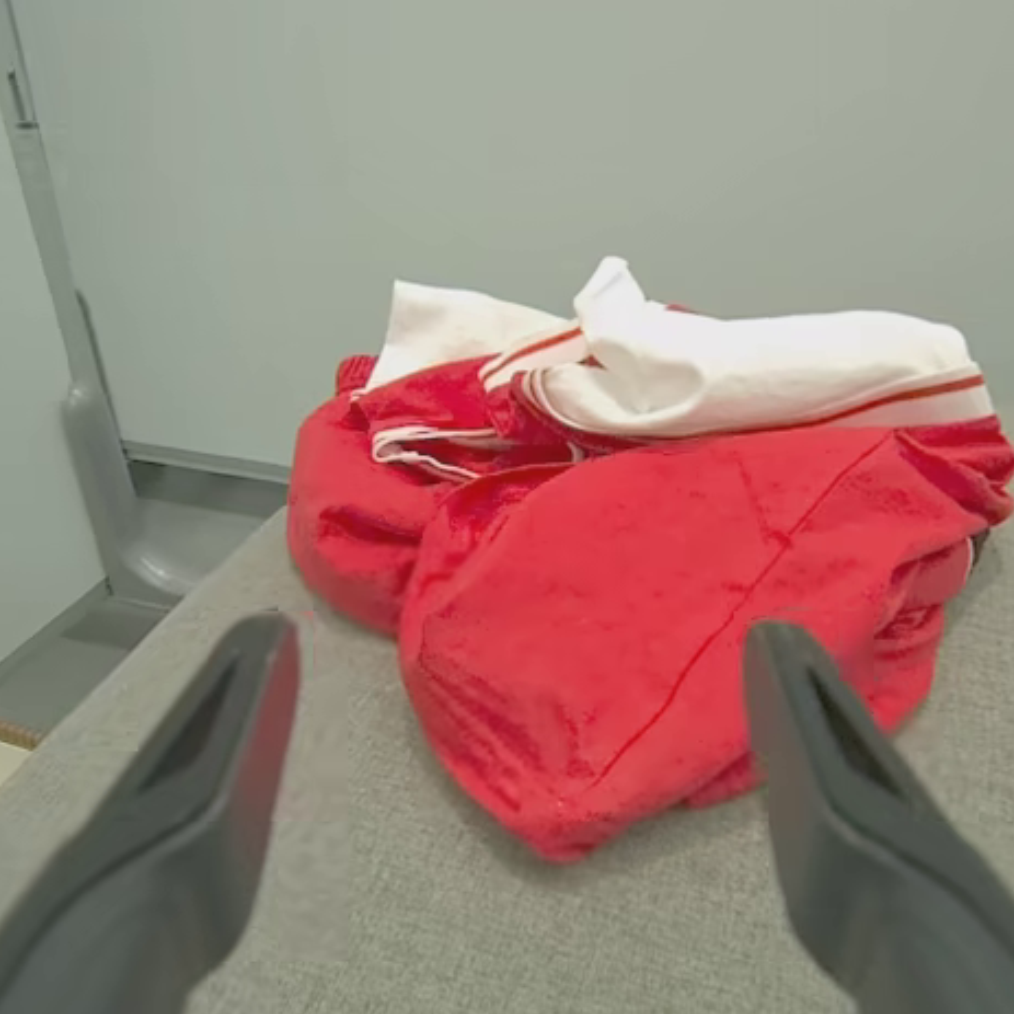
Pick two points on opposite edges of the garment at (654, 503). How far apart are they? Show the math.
Actual size ≈ 21.7 cm
Endpoints: (362, 623), (980, 370)
Size in the image = sqrt((980 - 362)^2 + (623 - 370)^2) = 668 px
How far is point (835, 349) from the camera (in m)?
0.339
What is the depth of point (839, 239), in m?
0.764
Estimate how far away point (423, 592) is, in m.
0.321
